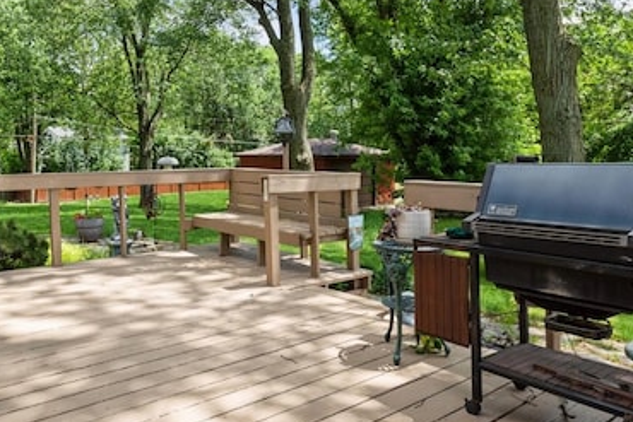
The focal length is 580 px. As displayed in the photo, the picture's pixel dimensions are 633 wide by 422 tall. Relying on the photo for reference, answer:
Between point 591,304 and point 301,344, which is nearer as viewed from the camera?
point 591,304

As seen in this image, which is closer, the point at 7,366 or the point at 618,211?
the point at 618,211

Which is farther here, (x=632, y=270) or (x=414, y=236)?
(x=414, y=236)

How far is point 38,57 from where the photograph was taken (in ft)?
48.1

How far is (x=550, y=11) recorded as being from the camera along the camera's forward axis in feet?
19.6

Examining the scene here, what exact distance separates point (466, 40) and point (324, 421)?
928cm

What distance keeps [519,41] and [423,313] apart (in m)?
9.08

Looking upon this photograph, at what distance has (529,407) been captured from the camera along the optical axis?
280cm

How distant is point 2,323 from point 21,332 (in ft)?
0.86

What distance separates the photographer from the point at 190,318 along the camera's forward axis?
3927mm

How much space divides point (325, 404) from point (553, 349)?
1231mm

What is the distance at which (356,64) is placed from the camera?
33.6 ft

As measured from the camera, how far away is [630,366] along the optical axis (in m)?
3.61

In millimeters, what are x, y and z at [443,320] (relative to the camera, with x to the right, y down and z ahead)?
(564, 490, 2841)

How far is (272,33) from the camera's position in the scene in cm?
965

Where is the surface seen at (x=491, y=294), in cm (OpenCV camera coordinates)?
(168, 80, 616)

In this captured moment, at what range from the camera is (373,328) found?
3.82 metres

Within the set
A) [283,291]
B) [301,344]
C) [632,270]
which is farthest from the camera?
[283,291]

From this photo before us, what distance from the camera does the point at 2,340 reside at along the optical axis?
131 inches

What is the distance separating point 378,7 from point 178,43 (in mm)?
4653

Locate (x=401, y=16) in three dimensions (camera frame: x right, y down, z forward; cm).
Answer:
(165, -390, 1159)

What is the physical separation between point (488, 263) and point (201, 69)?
1486cm

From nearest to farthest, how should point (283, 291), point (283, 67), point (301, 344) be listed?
point (301, 344) < point (283, 291) < point (283, 67)
